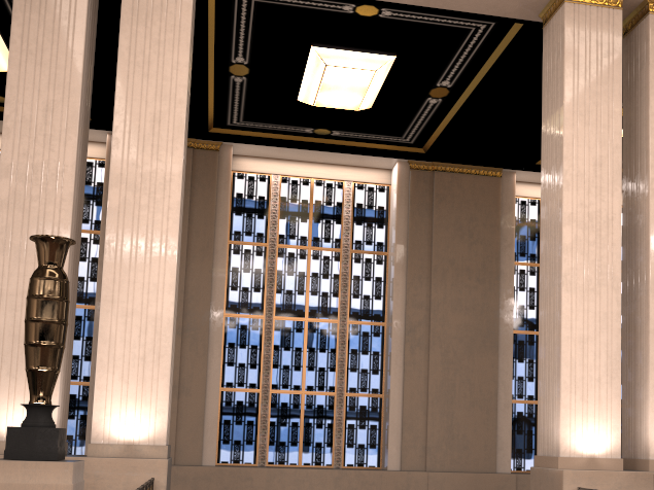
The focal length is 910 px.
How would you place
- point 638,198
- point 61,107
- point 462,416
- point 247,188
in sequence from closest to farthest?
point 61,107
point 638,198
point 462,416
point 247,188

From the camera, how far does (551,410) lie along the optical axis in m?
9.65

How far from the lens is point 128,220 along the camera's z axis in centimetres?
924

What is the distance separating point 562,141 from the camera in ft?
33.0

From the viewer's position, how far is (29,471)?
281 inches

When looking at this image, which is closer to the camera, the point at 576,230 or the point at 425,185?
the point at 576,230

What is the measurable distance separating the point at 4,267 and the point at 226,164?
7792mm

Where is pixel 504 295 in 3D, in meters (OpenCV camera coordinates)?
(3.29, 0.94, 16.65)

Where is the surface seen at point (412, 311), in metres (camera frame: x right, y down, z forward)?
(1.55, 1.20, 16.34)

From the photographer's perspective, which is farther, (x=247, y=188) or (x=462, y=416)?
(x=247, y=188)

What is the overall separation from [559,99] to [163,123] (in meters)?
4.35

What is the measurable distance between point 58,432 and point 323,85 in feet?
24.9

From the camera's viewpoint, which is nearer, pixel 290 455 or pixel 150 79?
pixel 150 79

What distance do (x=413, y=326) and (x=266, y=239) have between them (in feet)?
10.3

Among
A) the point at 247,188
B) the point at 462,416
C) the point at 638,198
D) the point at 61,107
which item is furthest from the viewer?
the point at 247,188

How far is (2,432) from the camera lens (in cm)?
867

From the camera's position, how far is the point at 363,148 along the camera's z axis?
16601mm

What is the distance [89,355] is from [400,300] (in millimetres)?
5540

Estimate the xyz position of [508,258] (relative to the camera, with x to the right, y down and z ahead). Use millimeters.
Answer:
(3388, 255, 16816)

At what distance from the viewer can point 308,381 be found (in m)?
16.5

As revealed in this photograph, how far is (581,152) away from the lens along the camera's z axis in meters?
10.0

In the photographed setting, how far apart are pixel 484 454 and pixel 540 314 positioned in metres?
6.38

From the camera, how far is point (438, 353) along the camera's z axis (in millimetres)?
16197
